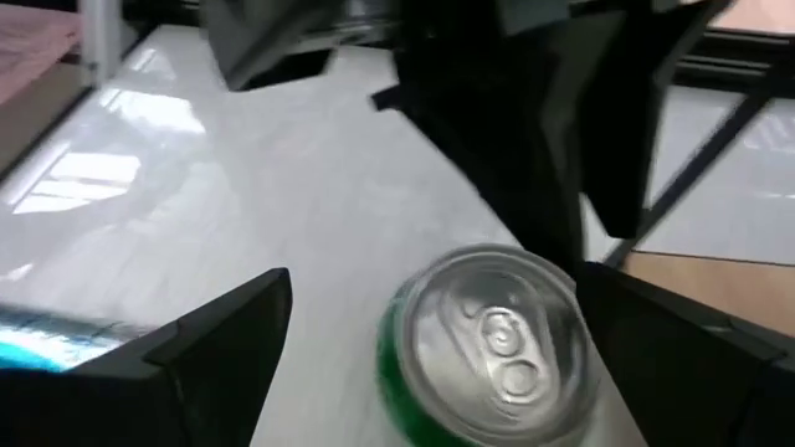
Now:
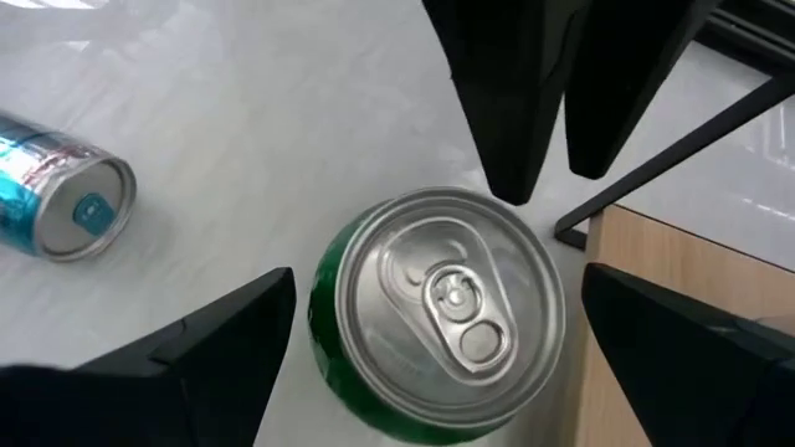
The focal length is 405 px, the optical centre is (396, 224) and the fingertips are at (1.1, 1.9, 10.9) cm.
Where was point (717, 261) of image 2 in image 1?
[758, 278]
